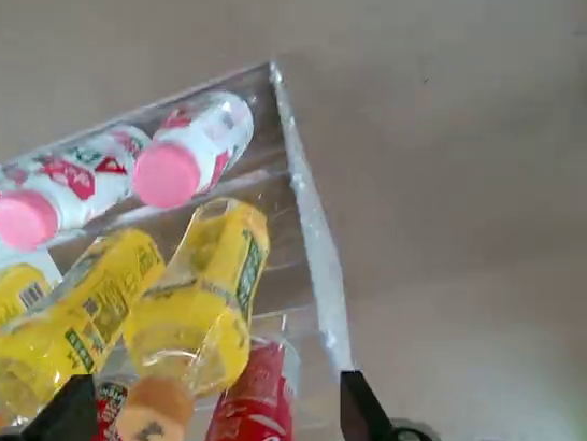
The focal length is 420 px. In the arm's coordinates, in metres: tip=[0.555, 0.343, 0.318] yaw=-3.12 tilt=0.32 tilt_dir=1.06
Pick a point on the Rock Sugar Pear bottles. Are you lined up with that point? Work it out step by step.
Rock Sugar Pear bottles: at (200, 292)
Going straight down, the gripper lands at: (286, 169)
Error right in the image ~ -0.025 m
Error up in the image ~ -0.002 m
Image right, in the arm's axes = (cos(yaw), sin(yaw)) = (cos(-3.12), sin(-3.12)) = (-1.000, -0.022)
Image up, in the arm's axes = (-sin(yaw), cos(yaw)) = (0.022, -1.000)
Move = error right * image right + error up * image up = -0.025 * (-1.000, -0.022) + (-0.002) * (0.022, -1.000) = (0.025, 0.003) m
Goal = tip + move = (0.555, 0.343) + (0.025, 0.003) = (0.580, 0.346) m
Length of the move = sqrt(0.025**2 + 0.003**2) = 0.025 m
Lined up (within 0.02 m)? 0.025 >= 0.02, so no
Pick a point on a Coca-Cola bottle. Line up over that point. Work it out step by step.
Coca-Cola bottle: at (249, 426)
Going straight down, the gripper lands at: (286, 169)
Error right in the image ~ 0.002 m
Error up in the image ~ -0.076 m
Image right, in the arm's axes = (cos(yaw), sin(yaw)) = (cos(-3.12), sin(-3.12)) = (-1.000, -0.022)
Image up, in the arm's axes = (-sin(yaw), cos(yaw)) = (0.022, -1.000)
Move = error right * image right + error up * image up = 0.002 * (-1.000, -0.022) + (-0.076) * (0.022, -1.000) = (-0.004, 0.076) m
Goal = tip + move = (0.555, 0.343) + (-0.004, 0.076) = (0.551, 0.419) m
Length of the move = sqrt((-0.004)**2 + 0.076**2) = 0.076 m
Lined up to begin with (within 0.02 m)? 0.076 >= 0.02, so no
